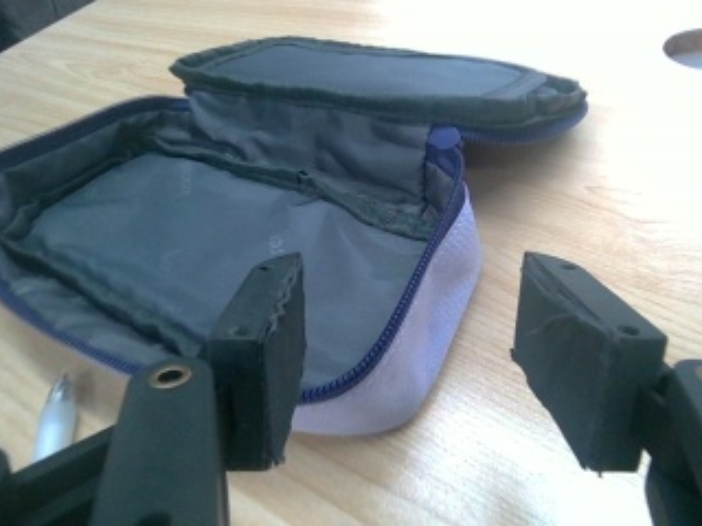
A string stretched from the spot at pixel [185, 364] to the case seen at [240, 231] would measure 152 mm.
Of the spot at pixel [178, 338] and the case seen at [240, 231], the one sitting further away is the case seen at [240, 231].
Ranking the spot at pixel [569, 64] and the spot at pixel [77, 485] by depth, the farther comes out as the spot at pixel [569, 64].
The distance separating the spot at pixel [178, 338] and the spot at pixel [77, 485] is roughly 119 mm.
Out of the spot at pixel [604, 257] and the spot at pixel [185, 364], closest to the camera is the spot at pixel [185, 364].
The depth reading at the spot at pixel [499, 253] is 191 mm.
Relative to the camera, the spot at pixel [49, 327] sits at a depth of 166 mm.
